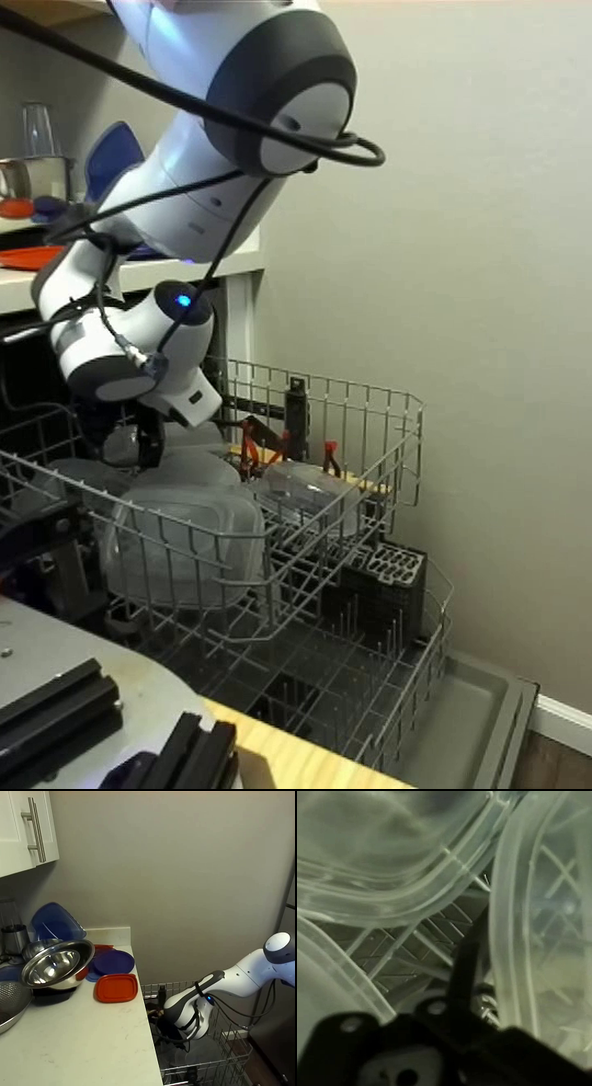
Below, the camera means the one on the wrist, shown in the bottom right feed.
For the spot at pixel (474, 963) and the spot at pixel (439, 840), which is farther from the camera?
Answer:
The spot at pixel (439, 840)
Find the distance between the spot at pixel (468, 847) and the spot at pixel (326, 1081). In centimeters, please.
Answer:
Approx. 11.9 cm
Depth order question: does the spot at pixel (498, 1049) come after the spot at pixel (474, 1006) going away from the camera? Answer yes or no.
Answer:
No
